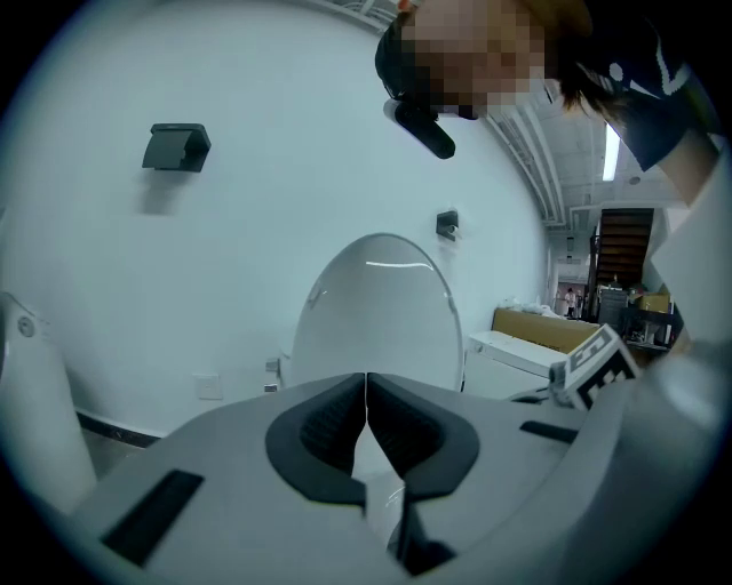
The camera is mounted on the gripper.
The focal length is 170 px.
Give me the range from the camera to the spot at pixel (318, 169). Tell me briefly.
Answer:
From the lens, the spot at pixel (318, 169) is about 52.2 centimetres away.
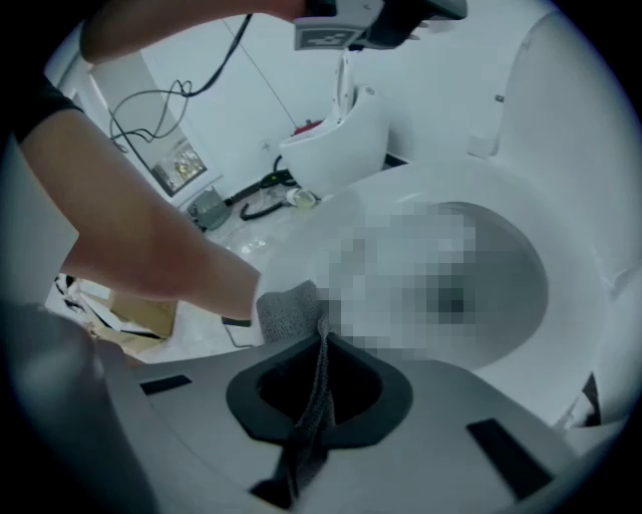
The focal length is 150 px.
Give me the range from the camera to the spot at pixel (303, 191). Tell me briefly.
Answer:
From the lens, the spot at pixel (303, 191) is about 92.9 centimetres away.
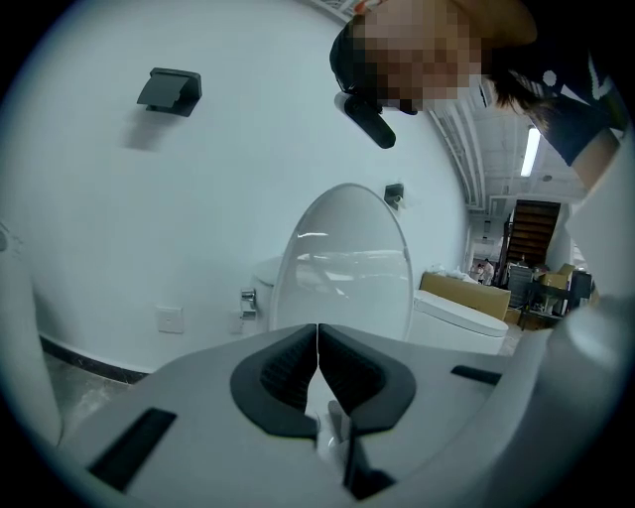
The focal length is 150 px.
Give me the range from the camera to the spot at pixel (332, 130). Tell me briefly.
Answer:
From the lens, the spot at pixel (332, 130) is about 58.3 centimetres away.
